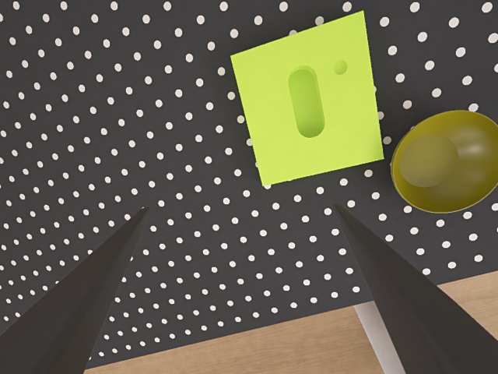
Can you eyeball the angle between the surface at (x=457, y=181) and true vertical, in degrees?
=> 47
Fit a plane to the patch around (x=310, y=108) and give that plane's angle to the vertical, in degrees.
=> 90
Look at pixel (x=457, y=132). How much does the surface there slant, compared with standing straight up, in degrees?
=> 47
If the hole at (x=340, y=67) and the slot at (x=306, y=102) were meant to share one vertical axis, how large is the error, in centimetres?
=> 5.9
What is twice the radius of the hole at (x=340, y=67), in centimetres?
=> 1.7
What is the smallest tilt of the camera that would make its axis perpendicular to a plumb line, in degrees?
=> 76
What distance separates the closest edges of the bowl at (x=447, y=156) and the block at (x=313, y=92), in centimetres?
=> 0.9
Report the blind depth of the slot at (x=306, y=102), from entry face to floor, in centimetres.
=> 1.7
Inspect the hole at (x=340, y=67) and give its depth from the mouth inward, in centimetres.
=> 0.4
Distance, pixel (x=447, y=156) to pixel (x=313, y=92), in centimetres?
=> 21.3
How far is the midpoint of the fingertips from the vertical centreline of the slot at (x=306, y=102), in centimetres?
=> 10.6
